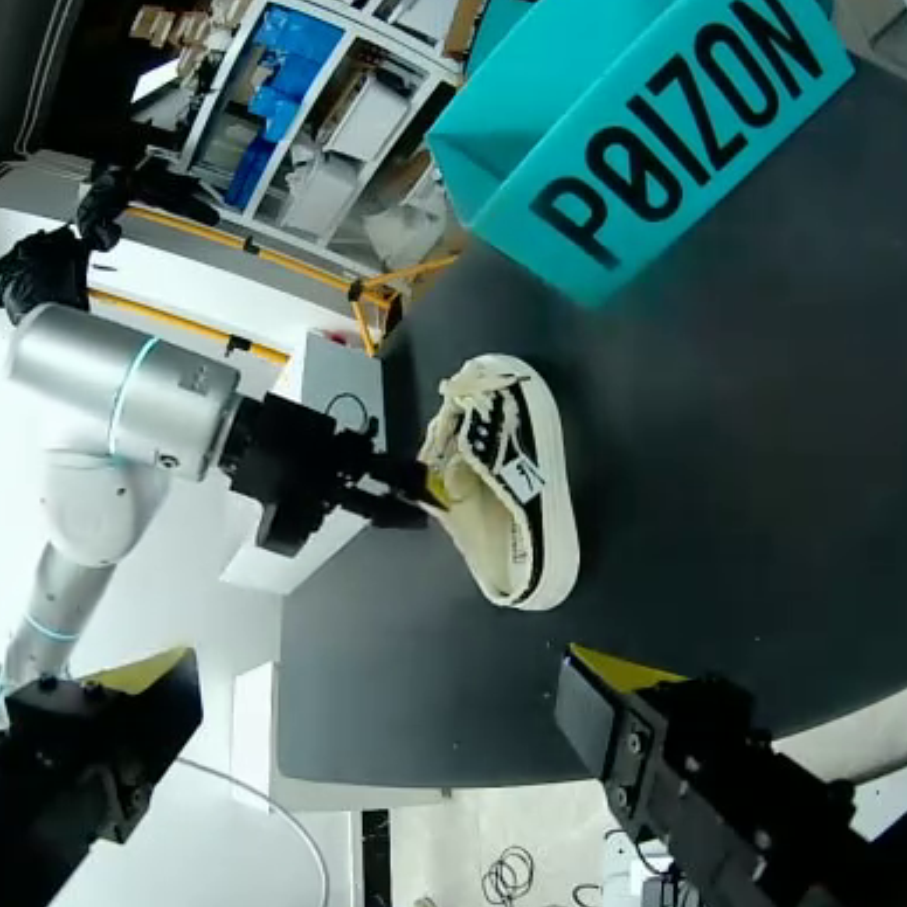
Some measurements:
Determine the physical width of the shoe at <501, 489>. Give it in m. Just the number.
0.112
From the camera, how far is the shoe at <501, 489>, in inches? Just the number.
14.1
